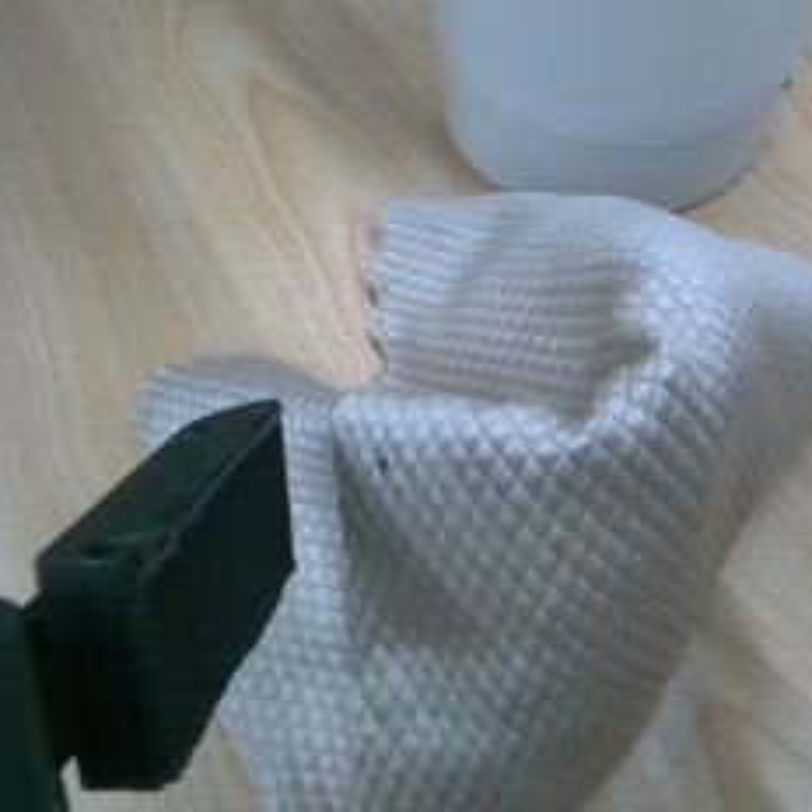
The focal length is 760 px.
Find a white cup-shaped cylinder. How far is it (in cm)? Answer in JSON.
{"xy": [614, 68], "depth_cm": 14.1}
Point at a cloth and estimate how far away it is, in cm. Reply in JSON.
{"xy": [547, 460], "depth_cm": 9.0}
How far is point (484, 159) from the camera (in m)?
0.177
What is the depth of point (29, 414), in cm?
15.0
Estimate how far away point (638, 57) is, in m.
0.138
